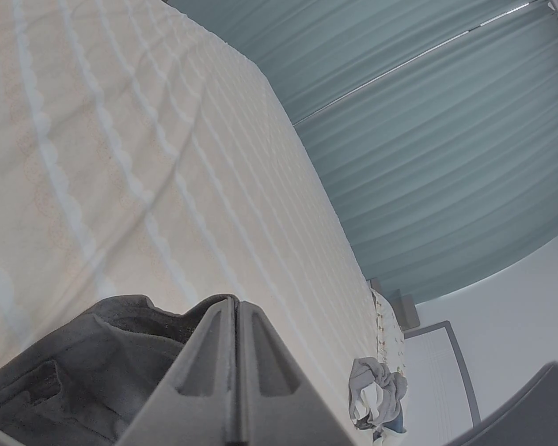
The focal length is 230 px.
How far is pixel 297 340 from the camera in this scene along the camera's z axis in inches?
16.30

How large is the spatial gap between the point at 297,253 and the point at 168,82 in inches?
18.00

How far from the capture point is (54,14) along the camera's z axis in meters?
0.120

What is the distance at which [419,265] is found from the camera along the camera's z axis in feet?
5.481

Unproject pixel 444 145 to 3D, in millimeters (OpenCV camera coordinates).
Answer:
(1119, -468, 1328)

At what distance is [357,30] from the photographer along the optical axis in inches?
46.57

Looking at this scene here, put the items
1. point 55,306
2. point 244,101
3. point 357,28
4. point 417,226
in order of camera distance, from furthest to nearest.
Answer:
point 417,226
point 357,28
point 244,101
point 55,306

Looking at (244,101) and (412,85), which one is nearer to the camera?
(244,101)

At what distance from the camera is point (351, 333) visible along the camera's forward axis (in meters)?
0.761

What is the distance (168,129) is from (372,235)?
1662 mm

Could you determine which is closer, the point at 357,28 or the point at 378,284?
the point at 357,28

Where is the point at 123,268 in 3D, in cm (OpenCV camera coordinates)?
(-13.6, 4.5, 17.5)

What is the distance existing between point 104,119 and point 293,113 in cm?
150.3

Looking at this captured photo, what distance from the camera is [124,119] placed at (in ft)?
0.699

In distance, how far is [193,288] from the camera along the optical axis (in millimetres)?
243

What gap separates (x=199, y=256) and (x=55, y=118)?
0.220m

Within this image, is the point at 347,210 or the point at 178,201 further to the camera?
the point at 347,210

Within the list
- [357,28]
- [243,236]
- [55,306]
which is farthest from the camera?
[357,28]

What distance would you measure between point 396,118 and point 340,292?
1201 mm

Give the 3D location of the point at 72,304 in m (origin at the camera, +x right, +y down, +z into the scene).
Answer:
(-0.148, 0.067, 0.124)

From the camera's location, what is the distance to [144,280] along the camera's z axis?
0.629 ft

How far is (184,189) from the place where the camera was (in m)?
0.280

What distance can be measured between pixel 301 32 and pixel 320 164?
950 mm
